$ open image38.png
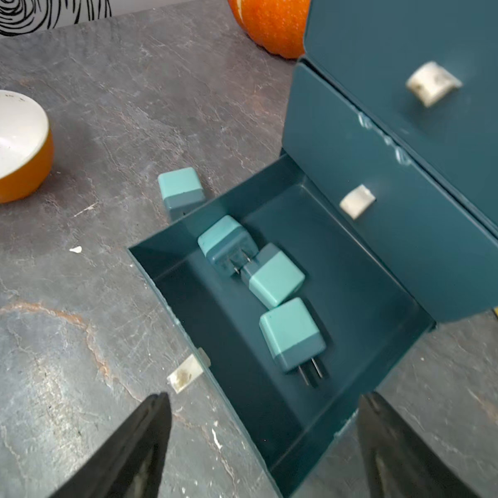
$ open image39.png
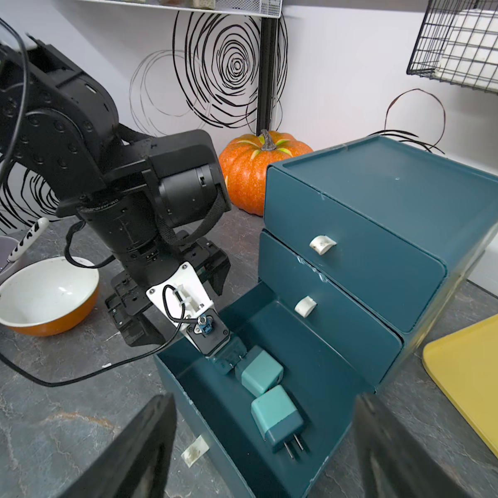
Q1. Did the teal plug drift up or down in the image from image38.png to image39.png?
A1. down

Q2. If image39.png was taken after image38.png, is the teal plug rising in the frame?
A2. no

